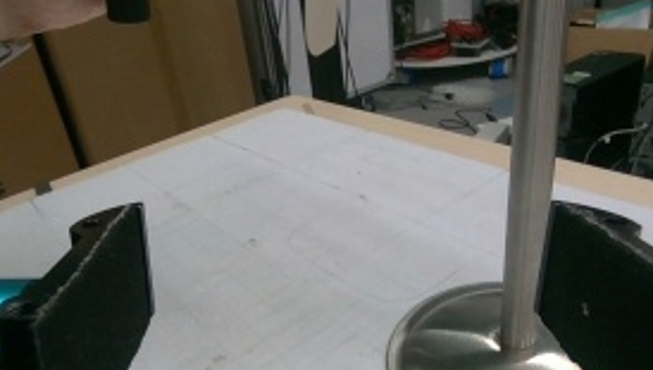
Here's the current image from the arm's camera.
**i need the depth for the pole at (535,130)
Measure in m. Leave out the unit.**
0.24

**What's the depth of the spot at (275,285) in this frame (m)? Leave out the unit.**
0.40

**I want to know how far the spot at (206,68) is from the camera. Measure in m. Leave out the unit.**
2.07

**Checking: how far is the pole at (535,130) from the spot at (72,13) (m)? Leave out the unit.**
0.25

